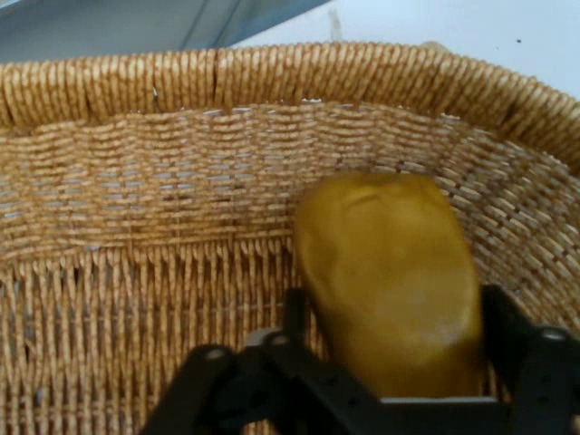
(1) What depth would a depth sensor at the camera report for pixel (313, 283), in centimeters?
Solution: around 18.9 cm
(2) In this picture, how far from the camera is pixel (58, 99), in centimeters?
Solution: around 17.5 cm
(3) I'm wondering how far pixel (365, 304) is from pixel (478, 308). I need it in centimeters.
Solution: around 3.5 cm
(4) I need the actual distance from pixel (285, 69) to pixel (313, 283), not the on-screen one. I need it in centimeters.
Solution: around 7.2 cm
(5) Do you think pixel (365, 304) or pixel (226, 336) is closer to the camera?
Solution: pixel (365, 304)
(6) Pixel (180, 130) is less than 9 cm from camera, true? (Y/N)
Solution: N
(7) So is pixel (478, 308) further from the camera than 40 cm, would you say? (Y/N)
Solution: N
